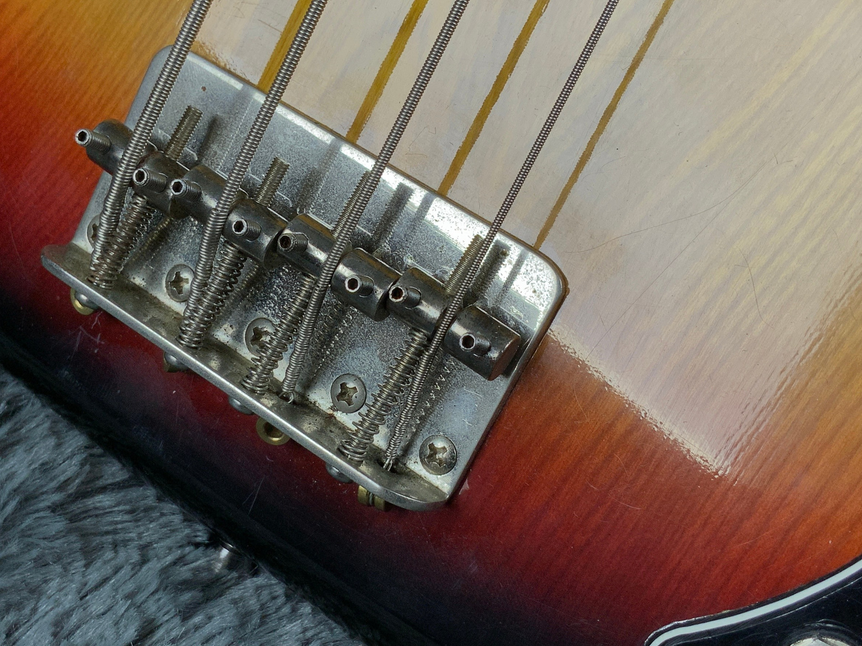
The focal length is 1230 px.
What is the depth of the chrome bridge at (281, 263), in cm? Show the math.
Opposite edges: (87, 210), (481, 440)
Actual span ≈ 6.9 cm
Span in the image = √((481 - 87)² + (440 - 210)²) = 456 px
Depth = focal length × actual span / span in the image = 1230 × 6.9 / 456 = 18.6 cm
